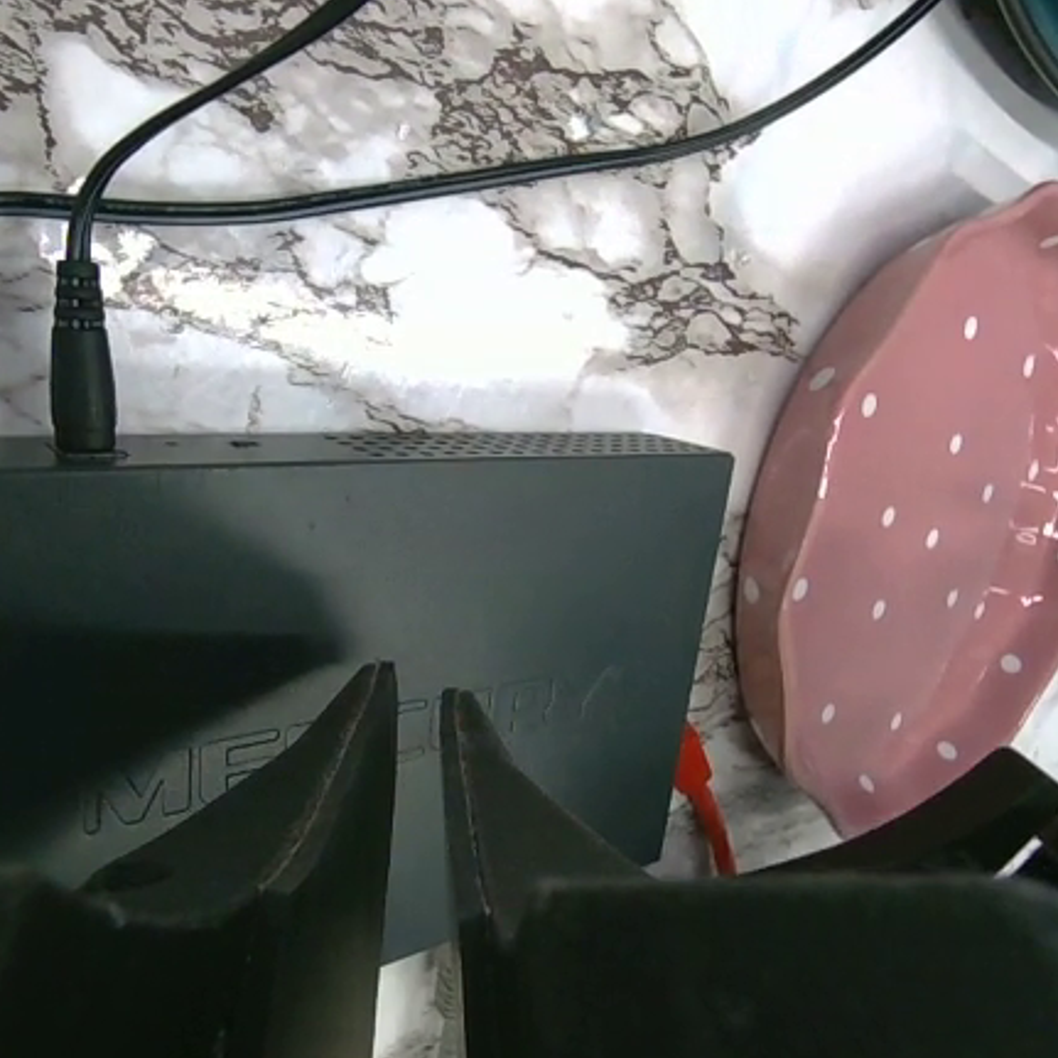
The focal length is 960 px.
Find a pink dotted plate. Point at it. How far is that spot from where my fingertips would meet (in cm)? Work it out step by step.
Where the fingertips would meet: pixel (409, 707), depth ≈ 14.9 cm
Pink dotted plate: pixel (948, 457), depth ≈ 28.6 cm
Forward = object depth - fingertip depth = 28.6 - 14.9 = 13.7 cm
Right of the fingertips ≈ 15.6 cm
Down from the fingertips ≈ -5.7 cm
Straight-line distance = √(forward² + right² + down²) = √(13.7² + 15.6² + (-5.7)²) = 21.5 cm
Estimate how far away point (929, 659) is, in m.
0.317
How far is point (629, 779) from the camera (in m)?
0.213
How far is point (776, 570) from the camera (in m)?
0.235
